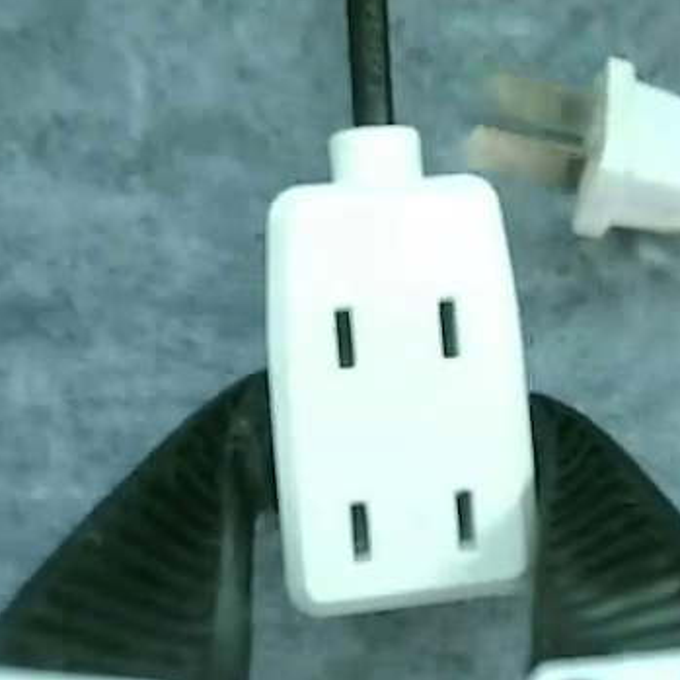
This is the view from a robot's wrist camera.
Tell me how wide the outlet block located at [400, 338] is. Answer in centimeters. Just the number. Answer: 3.3
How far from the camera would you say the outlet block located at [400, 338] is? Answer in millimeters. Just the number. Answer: 113
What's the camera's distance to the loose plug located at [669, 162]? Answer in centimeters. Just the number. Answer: 14.0
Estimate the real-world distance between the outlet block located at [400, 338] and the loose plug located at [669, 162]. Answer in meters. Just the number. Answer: 0.056
